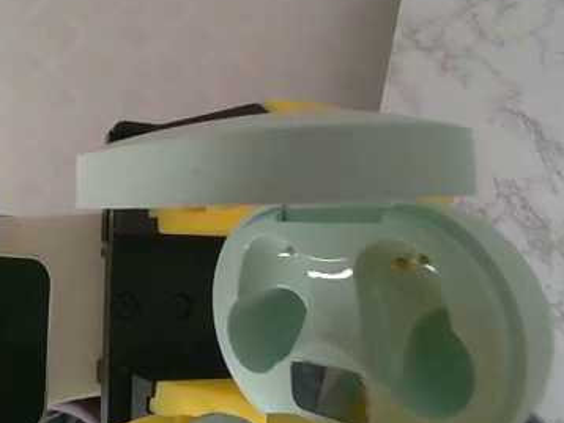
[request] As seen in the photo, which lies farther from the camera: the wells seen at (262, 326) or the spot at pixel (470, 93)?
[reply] The spot at pixel (470, 93).
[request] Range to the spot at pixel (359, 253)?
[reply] 9.5cm.
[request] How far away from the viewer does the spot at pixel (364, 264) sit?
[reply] 9.5cm.
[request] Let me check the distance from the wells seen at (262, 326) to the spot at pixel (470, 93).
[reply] 49.0cm.
